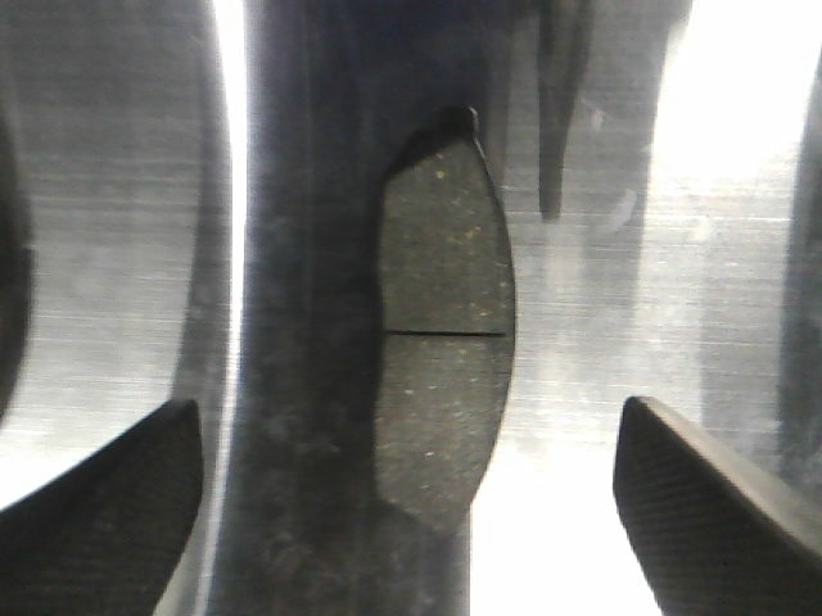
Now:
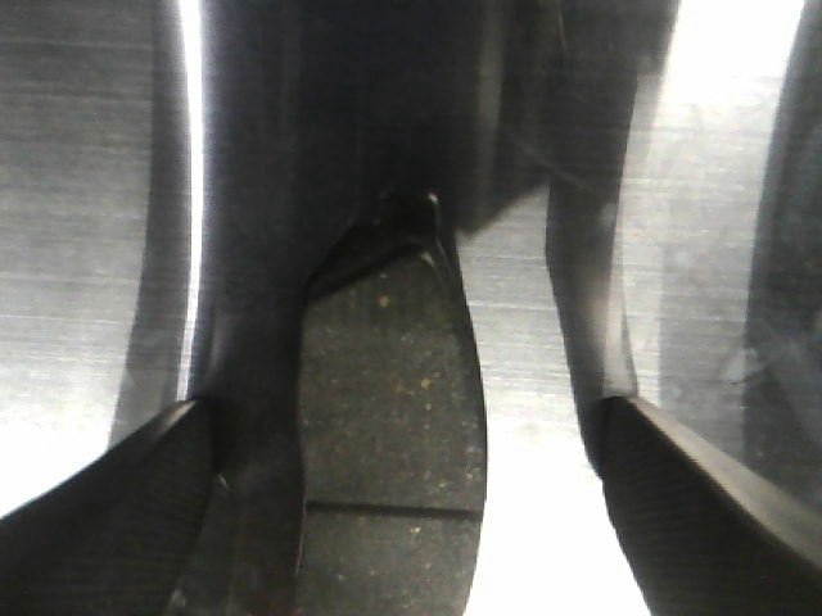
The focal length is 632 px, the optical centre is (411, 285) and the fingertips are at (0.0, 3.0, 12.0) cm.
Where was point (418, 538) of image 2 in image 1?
[465, 357]
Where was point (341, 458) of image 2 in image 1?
[409, 296]
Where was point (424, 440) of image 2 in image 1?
[469, 279]
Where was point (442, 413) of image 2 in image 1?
[482, 258]
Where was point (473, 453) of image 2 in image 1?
[504, 288]
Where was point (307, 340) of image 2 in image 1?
[386, 206]
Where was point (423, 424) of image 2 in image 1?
[468, 266]
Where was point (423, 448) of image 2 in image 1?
[469, 285]
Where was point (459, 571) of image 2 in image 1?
[496, 383]
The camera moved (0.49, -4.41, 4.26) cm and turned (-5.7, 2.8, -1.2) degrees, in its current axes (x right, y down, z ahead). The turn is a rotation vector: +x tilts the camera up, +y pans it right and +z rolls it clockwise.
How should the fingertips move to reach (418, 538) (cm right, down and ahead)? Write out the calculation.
Match in image 1: (465, 357)
Lens distortion: small
Without the rotation = (465, 357) rotated by (5.7, -2.8, 1.2) degrees = (433, 294)
Disparity in y = 294 - 538 = -244 px
Pixels from centre = 294 - 285 = 9 px
Depth = (focal length * move down - pixels from centre * move ahead) / disparity = (632 * (-4.41) - 9 * 4.26) / (-244) = (-2787.12 - 38.34) / (-244) = -2825.46 / (-244) = 11.6 cm
Right of the camera = (x - centre x) * depth / focal length = (418 - 411) * 11.6 / 632 = 0.1 cm
Down from the camera = (y - centre y) * depth / focal length = (538 - 285) * 11.6 / 632 = 4.6 cm
From the fingertips = (right, down, depth) - fingertips = (0.1, 4.6, 11.6) - (0.0, 3.0, 12.0) = (0.1, 1.6, -0.4) cm
Is that point where the fingertips would close? maybe
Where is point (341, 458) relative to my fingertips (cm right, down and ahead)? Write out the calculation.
Match in image 1: (409, 296)
Lens distortion: small
Without the rotation = (409, 296) rotated by (5.7, -2.8, 1.2) degrees = (378, 233)
Disparity in y = 233 - 458 = -225 px
Pixels from centre = 233 - 285 = -52 px
Depth = (focal length * move down - pixels from centre * move ahead) / disparity = (632 * (-4.41) - (-52) * 4.26) / (-225) = (-2787.12 - (-221.52)) / (-225) = -2565.6 / (-225) = 11.4 cm
Right of the camera = (x - centre x) * depth / focal length = (341 - 411) * 11.4 / 632 = -1.3 cm
Down from the camera = (y - centre y) * depth / focal length = (458 - 285) * 11.4 / 632 = 3.1 cm
From the fingertips = (right, down, depth) - fingertips = (-1.3, 3.1, 11.4) - (0.0, 3.0, 12.0) = (-1.3, 0.1, -0.6) cm
Is that point where the fingertips would close? yes
